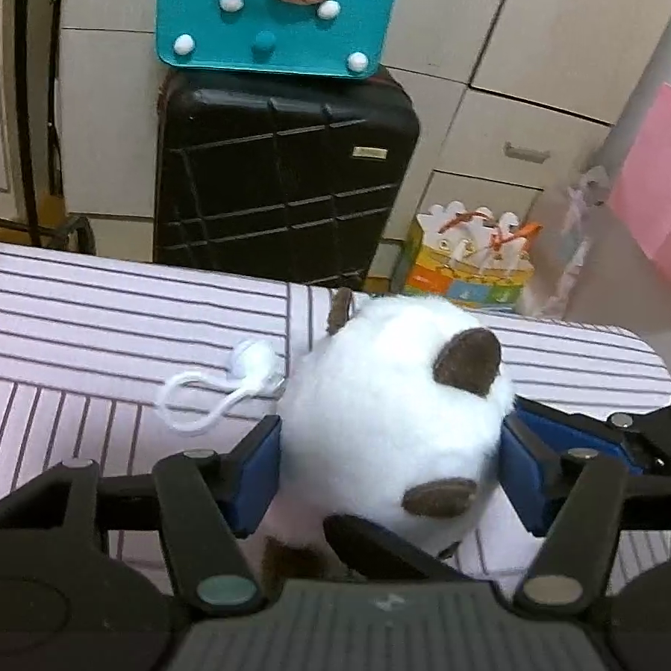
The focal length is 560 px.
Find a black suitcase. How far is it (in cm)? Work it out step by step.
Pixel: (278, 176)
Edge pixels: (158, 171), (402, 179)
Size in the image = √((402 − 158)² + (179 − 171)²) = 244 px
True size ≈ 33.8 cm
Distance from the camera = focal length × true size / size in the image = 560 × 33.8 / 244 = 77.6 cm
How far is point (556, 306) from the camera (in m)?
1.131
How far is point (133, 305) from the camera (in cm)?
21.7
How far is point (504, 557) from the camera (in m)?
0.189
